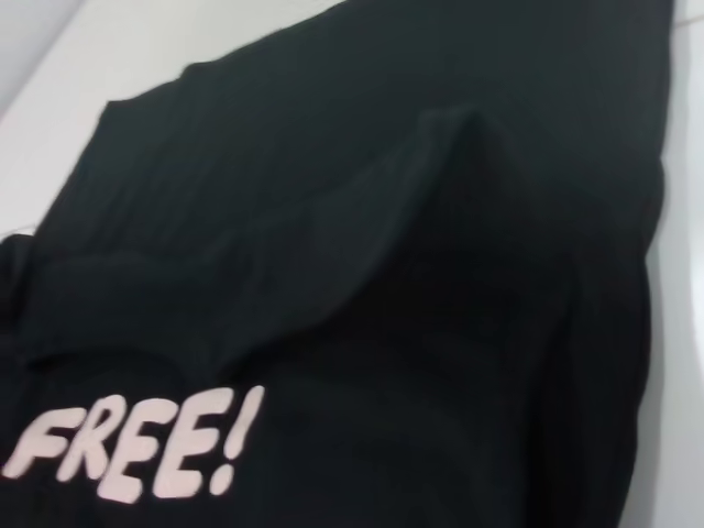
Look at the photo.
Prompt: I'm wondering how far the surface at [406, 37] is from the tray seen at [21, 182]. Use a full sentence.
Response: I can't tell, because I don't see any tray.

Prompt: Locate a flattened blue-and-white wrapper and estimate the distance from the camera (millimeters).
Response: I can't see the flattened blue-and-white wrapper here.

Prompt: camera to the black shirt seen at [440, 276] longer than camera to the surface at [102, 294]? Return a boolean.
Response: false

